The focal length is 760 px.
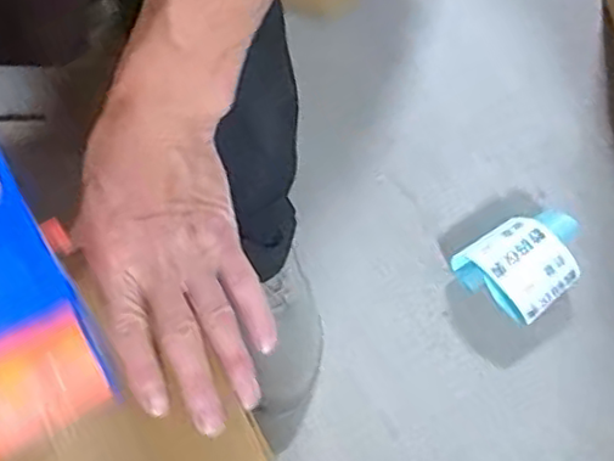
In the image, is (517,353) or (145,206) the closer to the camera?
(145,206)

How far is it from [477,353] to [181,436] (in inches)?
20.32

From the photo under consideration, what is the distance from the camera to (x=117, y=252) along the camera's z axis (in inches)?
15.32

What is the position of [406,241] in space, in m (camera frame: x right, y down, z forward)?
(0.116, 0.013, 0.888)

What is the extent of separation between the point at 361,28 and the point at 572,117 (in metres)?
0.298

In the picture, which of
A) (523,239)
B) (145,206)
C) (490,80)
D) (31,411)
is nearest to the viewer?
(31,411)

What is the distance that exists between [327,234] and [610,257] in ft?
1.069

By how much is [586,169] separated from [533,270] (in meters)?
0.210

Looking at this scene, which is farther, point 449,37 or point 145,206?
point 449,37

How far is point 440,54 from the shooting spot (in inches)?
40.93

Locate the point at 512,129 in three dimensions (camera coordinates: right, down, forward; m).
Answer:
(0.262, -0.129, 0.977)

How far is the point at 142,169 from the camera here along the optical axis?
0.393 meters

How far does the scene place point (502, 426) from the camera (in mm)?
795

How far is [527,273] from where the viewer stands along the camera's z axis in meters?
0.808

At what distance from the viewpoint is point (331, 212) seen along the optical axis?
0.906 metres

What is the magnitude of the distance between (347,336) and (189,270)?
1.515ft

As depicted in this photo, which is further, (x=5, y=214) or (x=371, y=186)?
(x=371, y=186)

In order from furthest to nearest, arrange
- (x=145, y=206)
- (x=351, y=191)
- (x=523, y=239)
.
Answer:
(x=351, y=191) > (x=523, y=239) > (x=145, y=206)

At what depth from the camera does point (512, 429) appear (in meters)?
0.794

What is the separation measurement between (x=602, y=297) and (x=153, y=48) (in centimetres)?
65.3

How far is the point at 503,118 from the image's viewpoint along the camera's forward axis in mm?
987

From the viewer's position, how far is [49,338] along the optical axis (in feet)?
0.961

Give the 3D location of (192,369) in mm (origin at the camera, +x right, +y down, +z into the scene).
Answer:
(-57, 69, 374)
